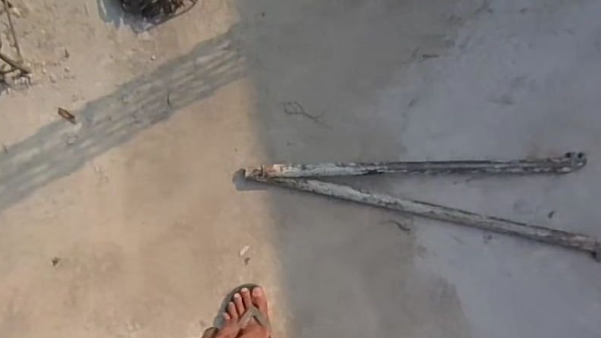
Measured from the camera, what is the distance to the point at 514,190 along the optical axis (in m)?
1.252

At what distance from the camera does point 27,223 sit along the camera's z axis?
1110mm

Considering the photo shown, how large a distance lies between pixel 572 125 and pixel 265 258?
816 mm

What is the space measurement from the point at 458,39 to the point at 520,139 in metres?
0.289

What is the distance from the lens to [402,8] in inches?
50.70

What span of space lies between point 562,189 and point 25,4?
141.9 centimetres

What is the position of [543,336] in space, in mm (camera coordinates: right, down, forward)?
(551, 381, 1255)

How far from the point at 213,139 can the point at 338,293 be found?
0.469 m

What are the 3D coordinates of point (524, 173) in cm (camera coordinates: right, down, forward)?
(51.9, 0.5, 124.4)

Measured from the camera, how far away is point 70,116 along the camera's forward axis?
1152 millimetres

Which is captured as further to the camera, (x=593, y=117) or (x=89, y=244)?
(x=593, y=117)

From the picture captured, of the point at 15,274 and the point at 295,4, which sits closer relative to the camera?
the point at 15,274

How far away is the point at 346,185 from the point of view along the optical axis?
3.865ft

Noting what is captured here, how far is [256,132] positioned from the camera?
121.3cm

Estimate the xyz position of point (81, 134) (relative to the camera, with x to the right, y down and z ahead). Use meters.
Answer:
(-0.550, -0.085, 1.155)

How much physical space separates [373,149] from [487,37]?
0.423 meters

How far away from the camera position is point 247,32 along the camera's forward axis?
48.46 inches

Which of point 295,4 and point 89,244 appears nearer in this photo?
point 89,244

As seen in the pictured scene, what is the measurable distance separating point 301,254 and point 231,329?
61.6 centimetres

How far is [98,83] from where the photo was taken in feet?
3.828

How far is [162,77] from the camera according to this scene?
3.901 feet
